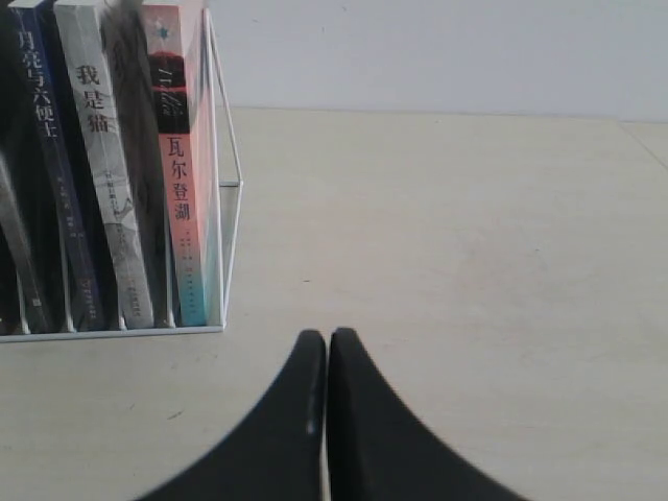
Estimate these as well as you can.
Input: How much space is there between your fingertips and the grey-spined book seen at [99, 168]?
Output: 0.208 m.
Input: How much space is there between your fingertips and the red-orange-spined book seen at [179, 177]?
Output: 0.195 m.
